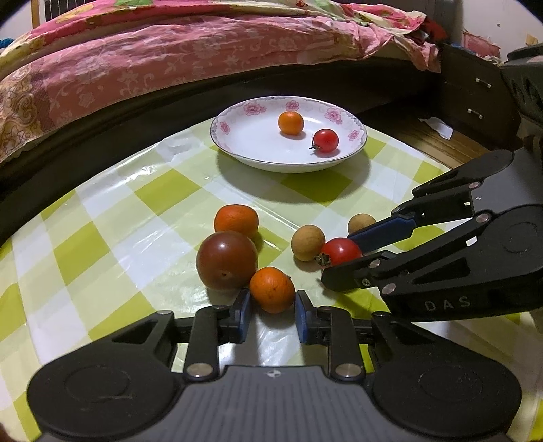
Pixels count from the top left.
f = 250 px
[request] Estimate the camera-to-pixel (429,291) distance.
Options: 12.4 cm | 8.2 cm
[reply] 8.2 cm
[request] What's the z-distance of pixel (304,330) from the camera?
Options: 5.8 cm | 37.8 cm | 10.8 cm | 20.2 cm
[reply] 10.8 cm
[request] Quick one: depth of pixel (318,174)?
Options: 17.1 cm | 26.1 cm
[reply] 26.1 cm
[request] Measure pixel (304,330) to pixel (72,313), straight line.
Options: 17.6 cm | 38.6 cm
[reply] 17.6 cm
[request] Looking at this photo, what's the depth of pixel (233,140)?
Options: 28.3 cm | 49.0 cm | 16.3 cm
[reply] 28.3 cm
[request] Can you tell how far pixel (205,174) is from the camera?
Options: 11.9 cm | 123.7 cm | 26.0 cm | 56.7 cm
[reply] 26.0 cm
